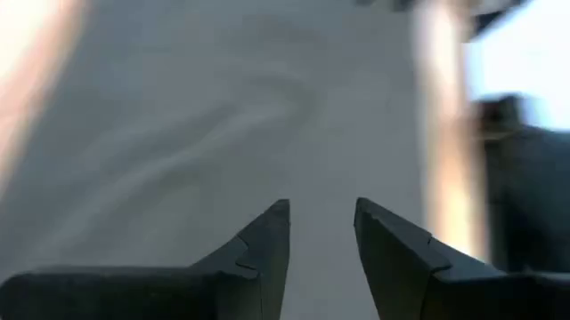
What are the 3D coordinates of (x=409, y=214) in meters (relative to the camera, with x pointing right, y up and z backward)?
(0.113, -0.048, -0.267)

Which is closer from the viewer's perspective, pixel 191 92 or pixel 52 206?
pixel 52 206

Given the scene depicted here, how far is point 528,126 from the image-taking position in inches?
11.73

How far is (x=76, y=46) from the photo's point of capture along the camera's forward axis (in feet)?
0.783

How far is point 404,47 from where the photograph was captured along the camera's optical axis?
0.338 meters

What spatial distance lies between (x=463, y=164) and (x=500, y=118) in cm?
6.5

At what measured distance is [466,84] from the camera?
1.128 ft

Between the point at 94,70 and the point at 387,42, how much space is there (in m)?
0.300

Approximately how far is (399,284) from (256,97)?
224 millimetres

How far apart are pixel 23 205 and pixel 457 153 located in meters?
0.379

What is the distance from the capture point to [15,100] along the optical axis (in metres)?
0.213

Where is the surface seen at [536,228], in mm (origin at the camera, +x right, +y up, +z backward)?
(249, -65, -285)

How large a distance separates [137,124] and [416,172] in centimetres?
25.7

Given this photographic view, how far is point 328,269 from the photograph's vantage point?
0.232 m

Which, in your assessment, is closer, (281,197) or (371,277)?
(371,277)

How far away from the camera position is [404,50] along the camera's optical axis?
336mm

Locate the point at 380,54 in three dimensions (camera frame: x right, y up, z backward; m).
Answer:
(0.105, 0.123, -0.324)

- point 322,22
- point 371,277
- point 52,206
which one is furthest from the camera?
point 322,22

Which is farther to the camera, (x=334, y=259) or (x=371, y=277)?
(x=334, y=259)

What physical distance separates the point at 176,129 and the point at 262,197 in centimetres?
9.0

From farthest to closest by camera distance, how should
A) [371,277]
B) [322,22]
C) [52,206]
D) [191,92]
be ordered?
[322,22], [191,92], [52,206], [371,277]

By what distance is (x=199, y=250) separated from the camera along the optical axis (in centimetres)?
21.3

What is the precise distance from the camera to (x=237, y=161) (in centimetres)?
24.2
